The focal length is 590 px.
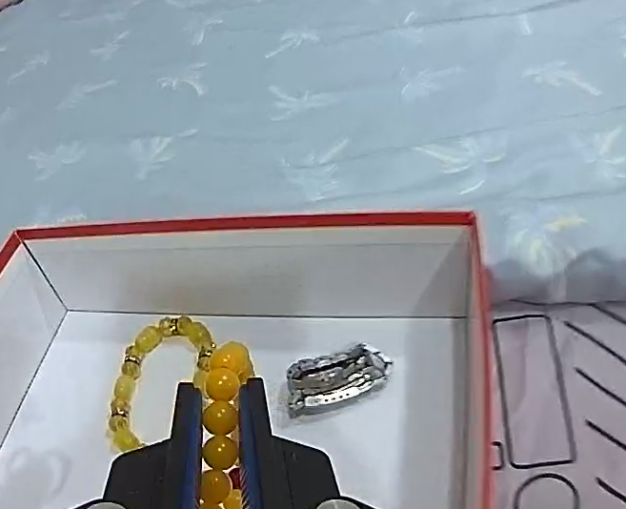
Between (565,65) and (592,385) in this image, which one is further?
(565,65)

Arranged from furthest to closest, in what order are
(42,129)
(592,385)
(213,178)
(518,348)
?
(42,129) → (213,178) → (518,348) → (592,385)

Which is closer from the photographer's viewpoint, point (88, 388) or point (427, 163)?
point (88, 388)

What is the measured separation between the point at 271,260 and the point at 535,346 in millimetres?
130

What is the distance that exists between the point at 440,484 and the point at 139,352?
162 millimetres

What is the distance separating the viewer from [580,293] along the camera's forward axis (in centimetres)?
25.9

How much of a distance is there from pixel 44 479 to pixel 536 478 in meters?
0.219

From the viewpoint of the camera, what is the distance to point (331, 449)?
0.239 metres

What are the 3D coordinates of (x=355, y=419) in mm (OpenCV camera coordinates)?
(20, 71, 248)

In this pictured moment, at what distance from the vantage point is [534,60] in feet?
1.214

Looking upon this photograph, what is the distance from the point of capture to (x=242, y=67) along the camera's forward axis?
42.1 cm

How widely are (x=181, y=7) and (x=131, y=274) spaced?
0.358m

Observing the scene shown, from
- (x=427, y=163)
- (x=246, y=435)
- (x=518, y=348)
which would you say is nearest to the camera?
(x=246, y=435)

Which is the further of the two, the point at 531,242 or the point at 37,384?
the point at 37,384

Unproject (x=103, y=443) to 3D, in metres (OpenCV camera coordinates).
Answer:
(-0.096, 0.090, 0.255)

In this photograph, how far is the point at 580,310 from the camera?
0.266 metres

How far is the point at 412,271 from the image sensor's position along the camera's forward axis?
0.261 m

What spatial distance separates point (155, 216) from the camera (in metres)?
0.318

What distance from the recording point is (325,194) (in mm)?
307

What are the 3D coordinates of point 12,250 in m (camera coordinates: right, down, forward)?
(-0.155, -0.002, 0.279)

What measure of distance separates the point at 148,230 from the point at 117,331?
7.0 centimetres

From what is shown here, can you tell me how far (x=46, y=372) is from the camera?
292 mm

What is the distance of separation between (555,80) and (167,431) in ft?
1.022
